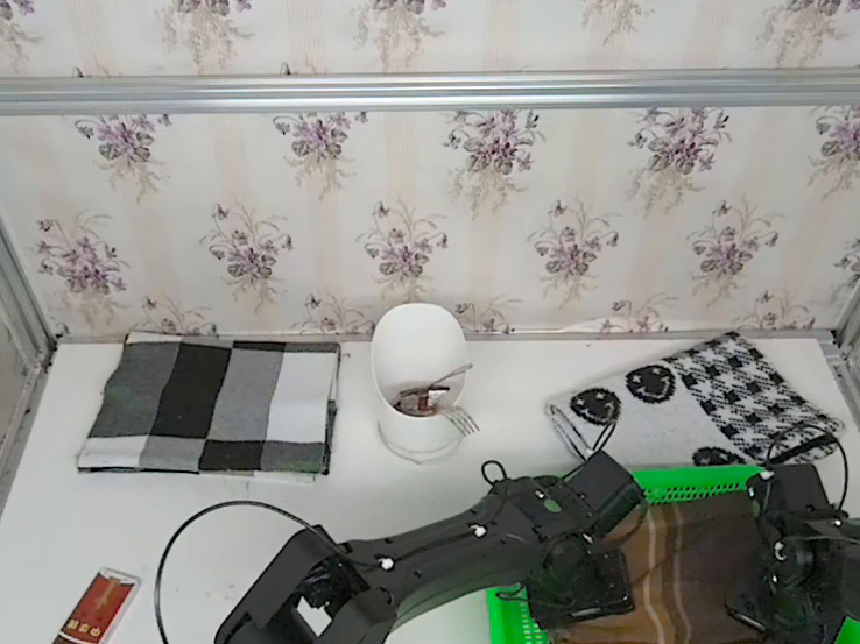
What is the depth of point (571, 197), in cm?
111.3
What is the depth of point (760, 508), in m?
0.772
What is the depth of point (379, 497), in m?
1.090
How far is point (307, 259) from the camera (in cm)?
116.9
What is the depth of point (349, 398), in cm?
116.5
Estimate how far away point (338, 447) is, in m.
1.106
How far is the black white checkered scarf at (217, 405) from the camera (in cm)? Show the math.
Physical size ≈ 30.7 cm
Edges: (101, 405), (333, 405)
Apparent size = 333 − 101 = 232 px
Focal length ≈ 850 px
Distance = focal length × physical size ÷ apparent size = 850 × 30.7 ÷ 232 = 112.5 cm
